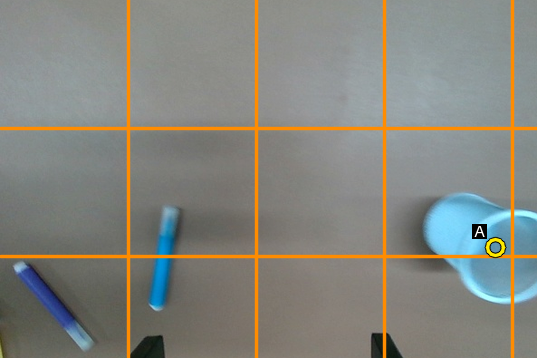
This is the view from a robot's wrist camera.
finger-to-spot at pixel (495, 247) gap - 33 cm
